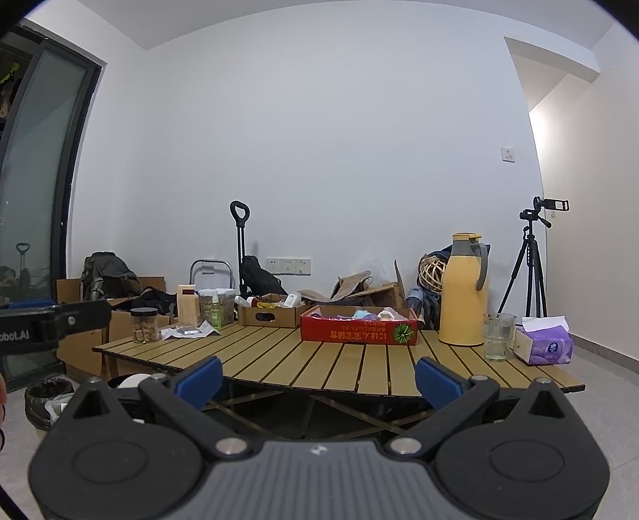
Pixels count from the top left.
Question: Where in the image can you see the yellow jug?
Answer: column 463, row 290

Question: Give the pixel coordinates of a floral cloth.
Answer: The camera can't see the floral cloth from here.

